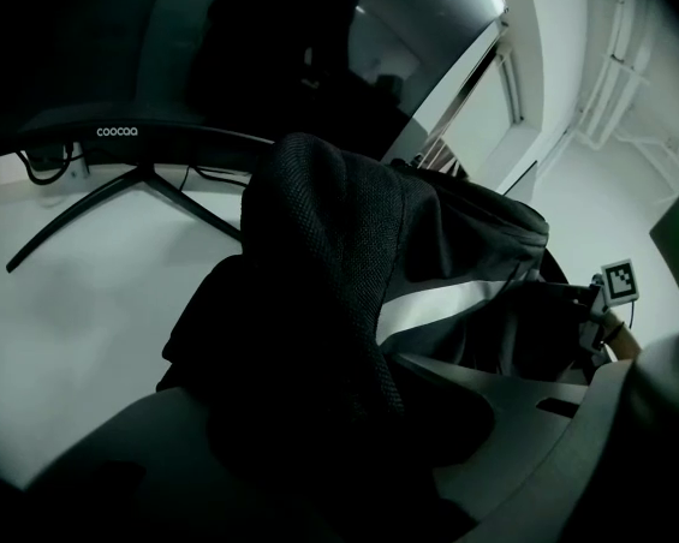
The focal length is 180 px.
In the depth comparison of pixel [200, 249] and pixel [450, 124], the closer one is pixel [200, 249].
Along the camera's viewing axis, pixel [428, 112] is 51 cm out.
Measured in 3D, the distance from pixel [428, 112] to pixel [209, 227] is 81 cm.
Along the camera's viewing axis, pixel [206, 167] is 24 cm out.
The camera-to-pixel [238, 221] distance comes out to 23 cm.
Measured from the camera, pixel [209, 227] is 20 cm away.
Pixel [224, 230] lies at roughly 20 cm from the camera.
